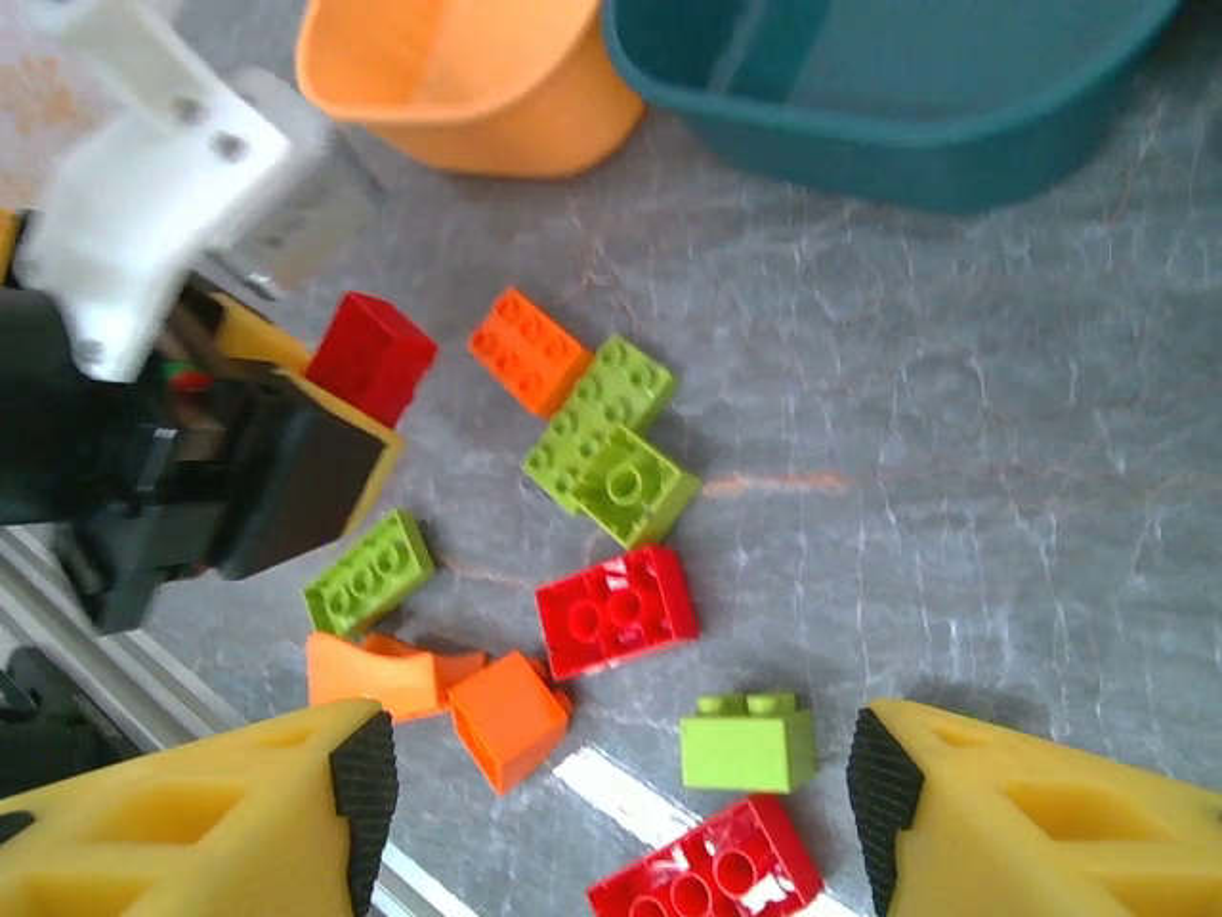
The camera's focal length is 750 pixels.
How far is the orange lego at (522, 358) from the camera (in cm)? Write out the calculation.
Actual span ~ 3.1 cm
Endpoints: (502, 383), (554, 322)
Span in pixels = sqrt((554 - 502)**2 + (383 - 322)**2) = 80 px
Depth = focal length * actual span / span in pixels = 750 * 3.1 / 80 = 29.1 cm
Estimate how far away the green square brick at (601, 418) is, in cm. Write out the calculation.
Actual span ~ 6.2 cm
Endpoints: (546, 492), (647, 358)
Span in pixels = sqrt((647 - 546)**2 + (492 - 358)**2) = 168 px
Depth = focal length * actual span / span in pixels = 750 * 6.2 / 168 = 27.7 cm
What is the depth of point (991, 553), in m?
0.215
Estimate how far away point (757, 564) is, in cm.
24.8
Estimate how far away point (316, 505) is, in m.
0.217
